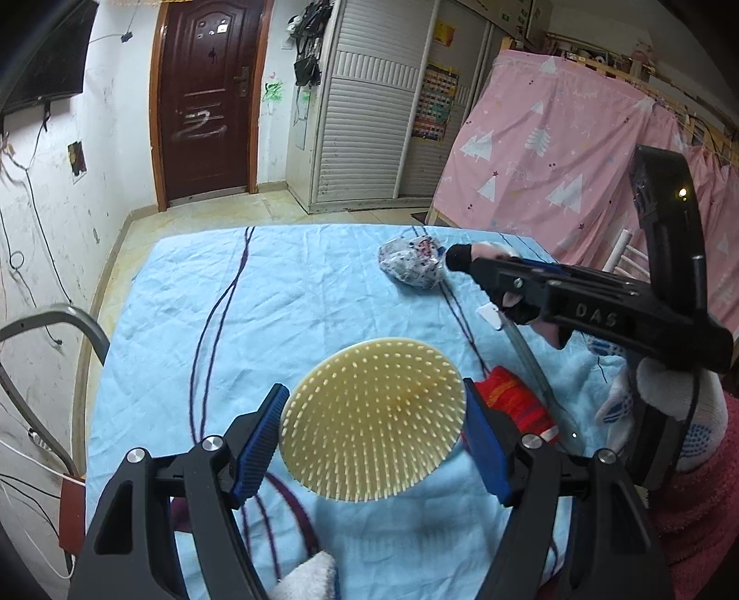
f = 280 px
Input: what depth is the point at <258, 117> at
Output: roughly 172.4 cm
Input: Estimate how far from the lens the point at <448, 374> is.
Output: roughly 10.0 cm
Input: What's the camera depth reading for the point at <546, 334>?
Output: roughly 15.7 cm
